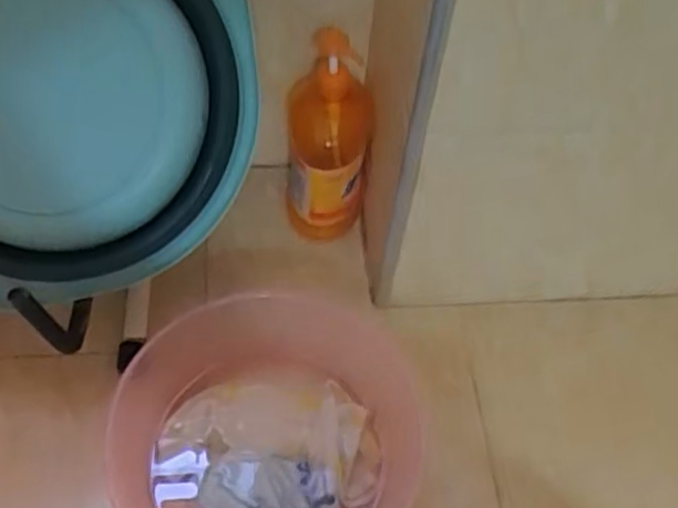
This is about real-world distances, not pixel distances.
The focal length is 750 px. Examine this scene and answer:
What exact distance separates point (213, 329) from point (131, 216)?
0.490 feet

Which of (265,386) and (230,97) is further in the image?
(265,386)

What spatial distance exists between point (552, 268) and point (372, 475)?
315mm

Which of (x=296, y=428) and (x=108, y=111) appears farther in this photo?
(x=296, y=428)

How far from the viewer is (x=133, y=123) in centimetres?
68.0

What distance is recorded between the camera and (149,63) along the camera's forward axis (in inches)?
25.98

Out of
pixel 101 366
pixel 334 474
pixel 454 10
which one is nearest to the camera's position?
pixel 454 10

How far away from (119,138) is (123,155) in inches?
0.64

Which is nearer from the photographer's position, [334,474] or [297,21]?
[334,474]

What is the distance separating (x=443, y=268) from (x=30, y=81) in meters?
0.471

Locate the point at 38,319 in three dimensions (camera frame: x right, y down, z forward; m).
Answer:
(-0.259, 0.056, 0.637)

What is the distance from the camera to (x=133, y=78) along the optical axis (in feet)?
2.187

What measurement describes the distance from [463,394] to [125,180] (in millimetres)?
409

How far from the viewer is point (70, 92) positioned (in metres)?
0.681

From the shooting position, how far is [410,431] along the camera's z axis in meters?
0.771

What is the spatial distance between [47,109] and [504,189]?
446 millimetres

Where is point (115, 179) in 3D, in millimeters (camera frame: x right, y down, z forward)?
(-207, -69, 683)

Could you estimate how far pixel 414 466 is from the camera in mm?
761

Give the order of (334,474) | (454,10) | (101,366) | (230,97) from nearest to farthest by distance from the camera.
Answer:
(454,10)
(230,97)
(334,474)
(101,366)

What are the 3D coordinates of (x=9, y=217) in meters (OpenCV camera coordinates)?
(-0.301, -0.033, 0.674)

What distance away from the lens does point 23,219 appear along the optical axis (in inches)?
26.65

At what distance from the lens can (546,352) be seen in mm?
875

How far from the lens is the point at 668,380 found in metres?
0.873
